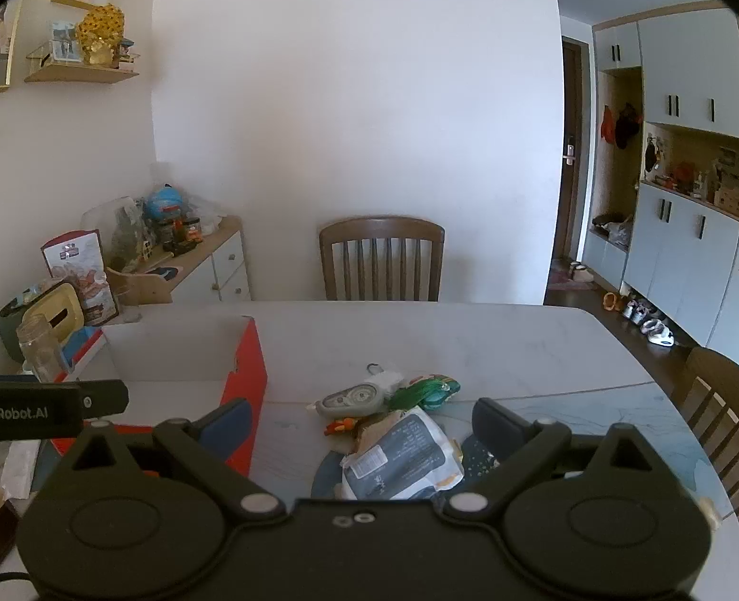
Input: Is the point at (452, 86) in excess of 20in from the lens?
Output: Yes
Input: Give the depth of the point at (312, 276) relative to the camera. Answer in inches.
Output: The camera is 55.3in from the point at (312, 276).
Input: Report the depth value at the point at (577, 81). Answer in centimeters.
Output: Estimated at 223.1cm.
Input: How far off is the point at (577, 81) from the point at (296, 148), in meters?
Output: I'd say 2.673m.
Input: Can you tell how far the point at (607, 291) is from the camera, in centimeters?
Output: 243.4cm or so.
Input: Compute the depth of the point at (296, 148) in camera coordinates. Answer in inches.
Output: It's 46.7in away.
